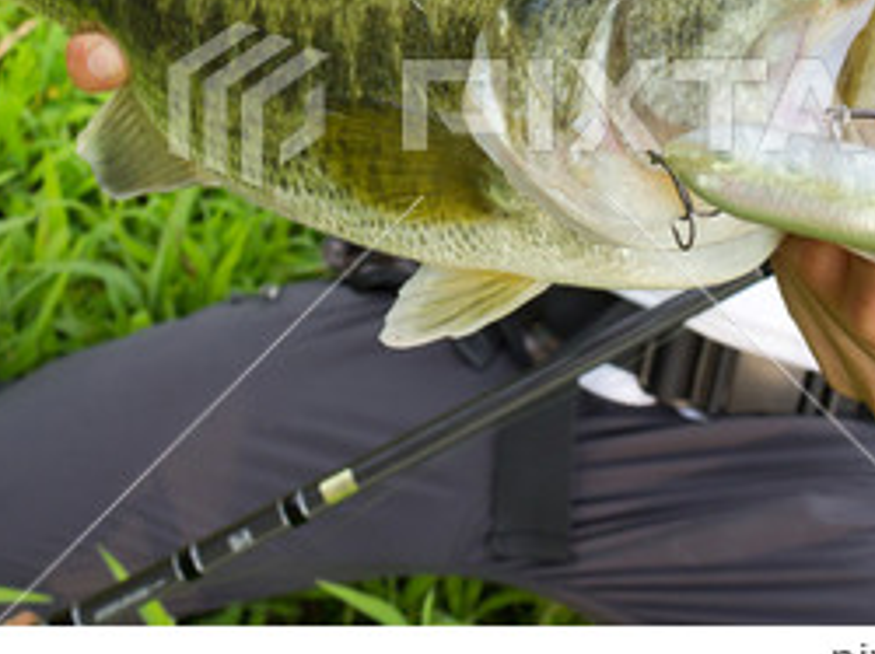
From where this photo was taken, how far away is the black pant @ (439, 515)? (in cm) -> 88.5
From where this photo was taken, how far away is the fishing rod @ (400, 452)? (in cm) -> 76.0
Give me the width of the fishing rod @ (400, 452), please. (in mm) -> 12
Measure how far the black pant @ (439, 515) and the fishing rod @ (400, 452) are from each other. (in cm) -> 13.5
